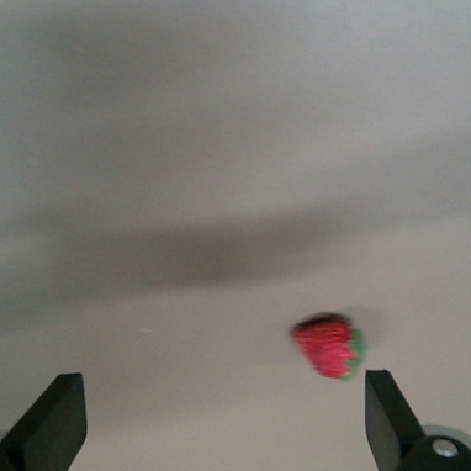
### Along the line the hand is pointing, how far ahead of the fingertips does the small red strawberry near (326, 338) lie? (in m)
0.076

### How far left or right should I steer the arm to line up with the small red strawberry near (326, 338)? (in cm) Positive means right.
+4.6

